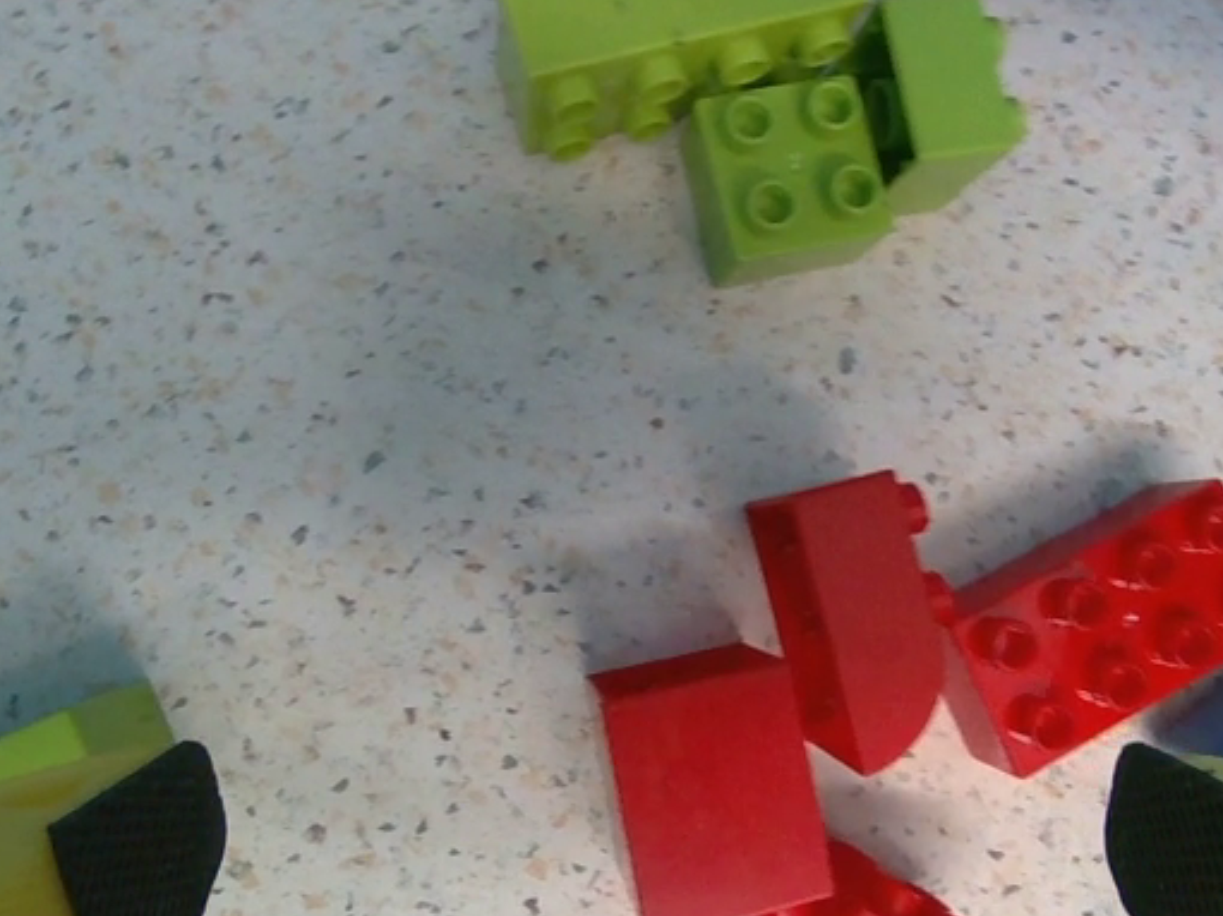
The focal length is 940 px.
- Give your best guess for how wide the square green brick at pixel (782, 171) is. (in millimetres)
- Around 35 millimetres, I'd say.
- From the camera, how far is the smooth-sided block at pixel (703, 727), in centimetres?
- About 14.7 centimetres from the camera.
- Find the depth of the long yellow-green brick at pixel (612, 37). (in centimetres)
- Approximately 15.6 centimetres.
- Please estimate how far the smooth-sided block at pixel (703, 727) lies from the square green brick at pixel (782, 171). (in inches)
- The distance is about 3.9 inches.
